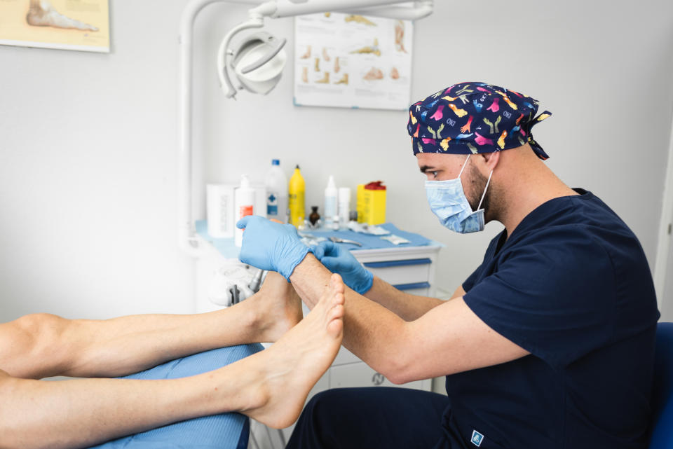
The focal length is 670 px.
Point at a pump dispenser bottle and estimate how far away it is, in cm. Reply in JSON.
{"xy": [242, 205], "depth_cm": 167.7}
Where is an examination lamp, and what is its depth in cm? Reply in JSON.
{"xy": [252, 64], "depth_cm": 158.6}
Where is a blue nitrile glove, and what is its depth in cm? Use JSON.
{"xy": [270, 245], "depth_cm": 119.0}
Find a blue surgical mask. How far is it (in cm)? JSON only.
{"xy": [455, 204], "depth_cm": 121.4}
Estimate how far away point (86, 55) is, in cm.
173.8
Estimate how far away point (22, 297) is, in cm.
178.2
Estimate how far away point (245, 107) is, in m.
1.93
